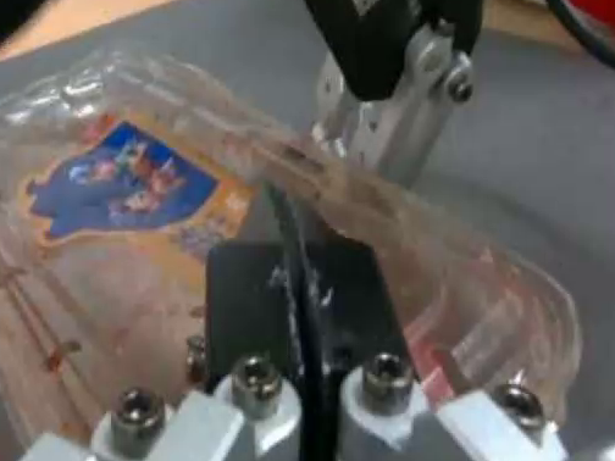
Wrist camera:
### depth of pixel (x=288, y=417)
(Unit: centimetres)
~9.0 centimetres

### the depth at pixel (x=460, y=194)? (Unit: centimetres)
~24.9 centimetres

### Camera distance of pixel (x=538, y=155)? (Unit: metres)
~0.271 metres

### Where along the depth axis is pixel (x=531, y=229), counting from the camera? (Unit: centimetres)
~23.1 centimetres

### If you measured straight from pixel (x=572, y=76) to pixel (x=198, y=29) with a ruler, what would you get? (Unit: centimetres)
~23.3 centimetres

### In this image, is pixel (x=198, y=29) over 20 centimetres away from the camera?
Yes

